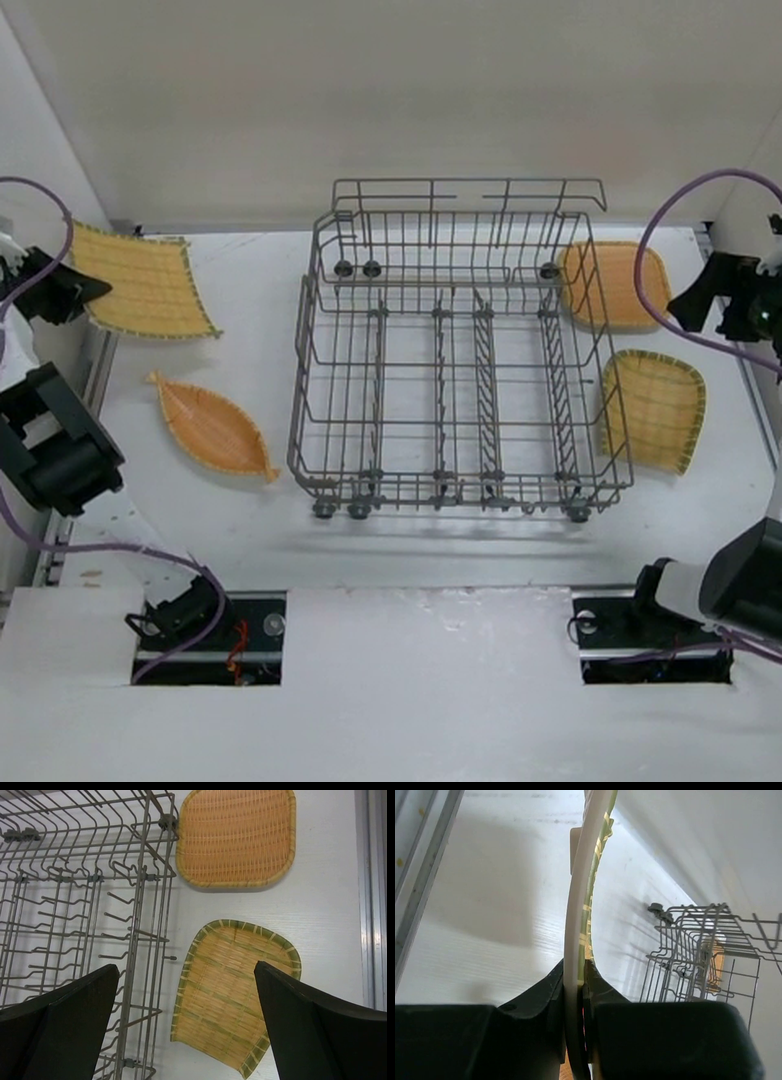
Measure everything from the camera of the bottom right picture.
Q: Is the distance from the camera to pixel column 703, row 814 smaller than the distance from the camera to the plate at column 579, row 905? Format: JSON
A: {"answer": false}
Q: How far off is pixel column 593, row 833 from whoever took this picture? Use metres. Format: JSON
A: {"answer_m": 0.087}
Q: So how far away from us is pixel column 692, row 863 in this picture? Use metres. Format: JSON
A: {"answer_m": 0.569}
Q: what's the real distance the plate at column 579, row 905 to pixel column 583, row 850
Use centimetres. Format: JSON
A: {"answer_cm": 2.0}
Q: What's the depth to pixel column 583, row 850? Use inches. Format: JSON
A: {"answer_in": 3.5}
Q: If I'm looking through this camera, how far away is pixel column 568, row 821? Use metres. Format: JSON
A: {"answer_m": 0.352}
